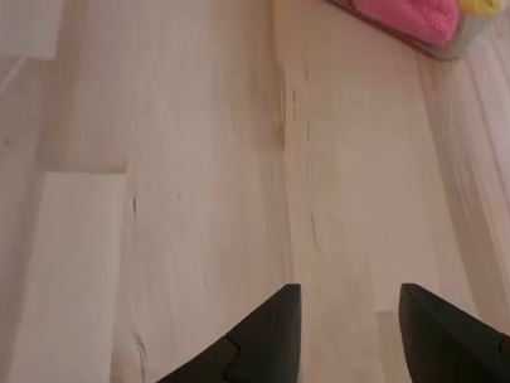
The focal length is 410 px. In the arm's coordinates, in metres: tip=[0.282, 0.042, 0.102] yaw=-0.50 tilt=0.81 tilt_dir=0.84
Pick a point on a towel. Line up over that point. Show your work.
Towel: pixel (423, 19)
Spot straight below the gripper: (284, 355)
Gap right in the image ≈ 0.093 m
Gap up in the image ≈ 0.243 m
Image right, in the arm's axes = (cos(yaw), sin(yaw)) = (cos(-0.50), sin(-0.50)) = (0.878, -0.479)
Image up, in the arm's axes = (-sin(yaw), cos(yaw)) = (0.479, 0.878)
Move = gap right × image right + gap up × image up = 0.093 × (0.878, -0.479) + 0.243 × (0.479, 0.878) = (0.198, 0.169) m
Goal = tip + move = (0.282, 0.042) + (0.198, 0.169) = (0.480, 0.211) m
Distance to move = √(0.198² + 0.169²) = 0.260 m
Lined up to begin with (within 0.02 m)? 0.260 ≥ 0.02, so no
